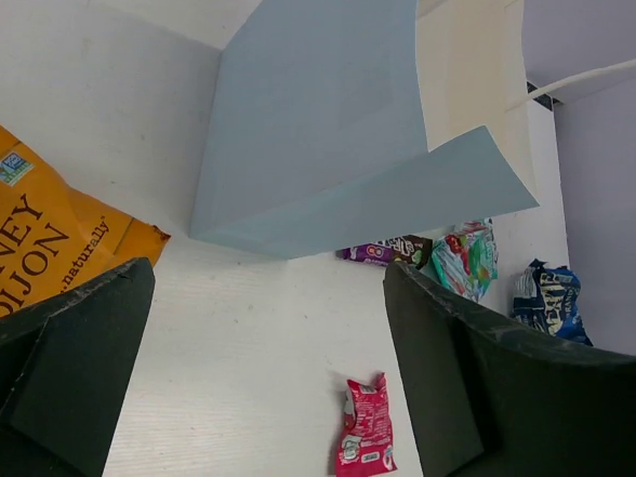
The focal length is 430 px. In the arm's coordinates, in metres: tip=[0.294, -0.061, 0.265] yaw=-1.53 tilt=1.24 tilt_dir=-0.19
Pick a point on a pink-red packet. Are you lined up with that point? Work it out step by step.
Pink-red packet: pixel (366, 450)
Going straight down, the gripper lands at: (110, 310)
Error right in the image ≈ 0.271 m
Error up in the image ≈ -0.134 m
Image right, in the arm's axes = (cos(yaw), sin(yaw)) = (cos(-1.53), sin(-1.53)) = (0.041, -0.999)
Image up, in the arm's axes = (-sin(yaw), cos(yaw)) = (0.999, 0.041)
Move = error right * image right + error up * image up = 0.271 * (0.041, -0.999) + (-0.134) * (0.999, 0.041) = (-0.123, -0.276) m
Target = tip + move = (0.294, -0.061) + (-0.123, -0.276) = (0.171, -0.337) m
Distance to move = sqrt((-0.123)^2 + (-0.276)^2) = 0.302 m
Lined up (within 0.02 m)? 0.302 >= 0.02, so no
